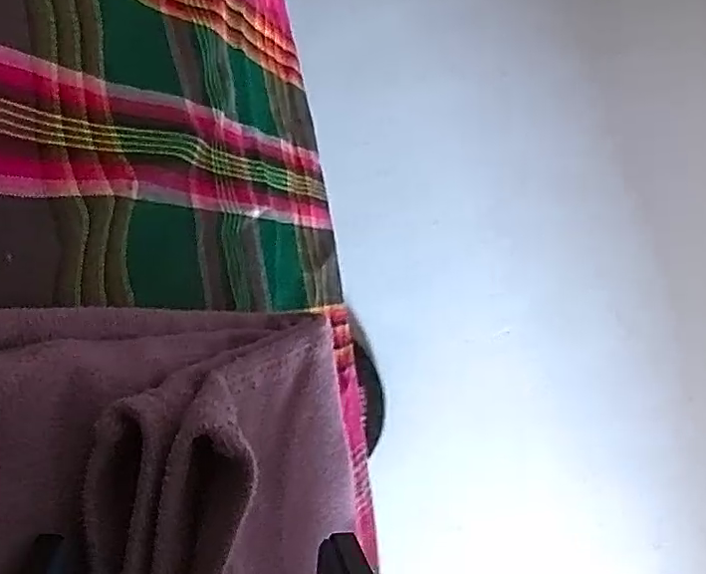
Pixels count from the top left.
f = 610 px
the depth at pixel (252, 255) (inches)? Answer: Somewhere near 8.7 inches.
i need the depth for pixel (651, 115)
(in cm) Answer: Somewhere near 119.5 centimeters.
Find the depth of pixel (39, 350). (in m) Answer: Looks like 0.111 meters.
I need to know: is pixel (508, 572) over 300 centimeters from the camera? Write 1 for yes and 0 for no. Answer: 0
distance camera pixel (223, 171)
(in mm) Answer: I'd estimate 212 millimeters.
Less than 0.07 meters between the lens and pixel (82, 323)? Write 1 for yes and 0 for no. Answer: 0
